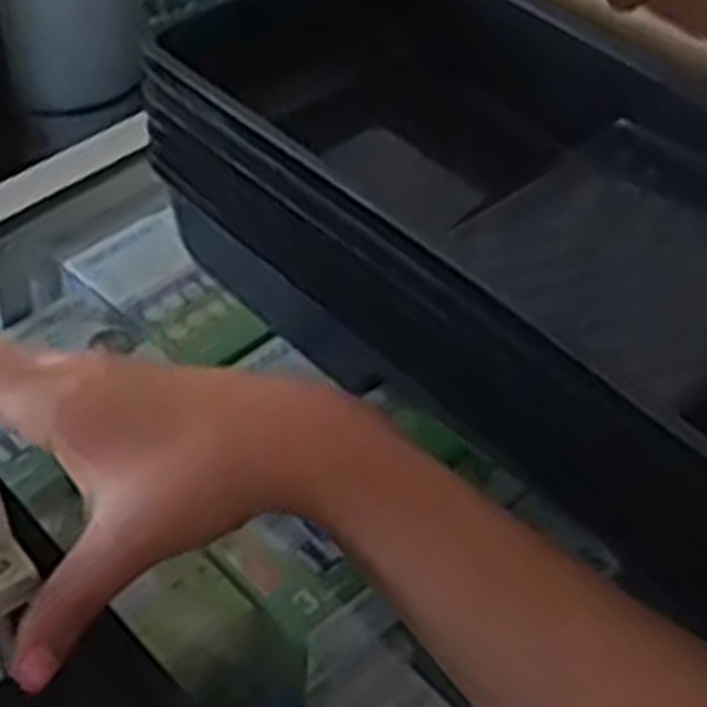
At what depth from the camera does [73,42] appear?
60.31 inches

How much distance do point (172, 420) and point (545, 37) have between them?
27.2cm

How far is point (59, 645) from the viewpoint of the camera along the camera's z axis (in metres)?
0.368

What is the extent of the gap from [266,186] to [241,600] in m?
0.187

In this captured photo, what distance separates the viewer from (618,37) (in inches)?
20.75

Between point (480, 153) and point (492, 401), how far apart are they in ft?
0.668

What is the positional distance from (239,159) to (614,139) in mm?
156

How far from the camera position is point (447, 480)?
1.235 ft

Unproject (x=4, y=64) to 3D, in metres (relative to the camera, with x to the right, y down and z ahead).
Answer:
(-0.407, -0.336, 1.452)

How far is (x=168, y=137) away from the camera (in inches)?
20.69

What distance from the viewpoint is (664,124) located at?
51.2 cm

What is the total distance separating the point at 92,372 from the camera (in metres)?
0.374

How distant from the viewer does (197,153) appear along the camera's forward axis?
20.16 inches

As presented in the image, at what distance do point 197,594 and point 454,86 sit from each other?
0.858 feet

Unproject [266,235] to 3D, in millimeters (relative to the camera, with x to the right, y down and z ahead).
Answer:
(-35, -47, 506)

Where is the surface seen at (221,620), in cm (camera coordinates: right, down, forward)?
(-5.8, 11.6, 55.5)

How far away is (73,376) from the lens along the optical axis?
374 millimetres
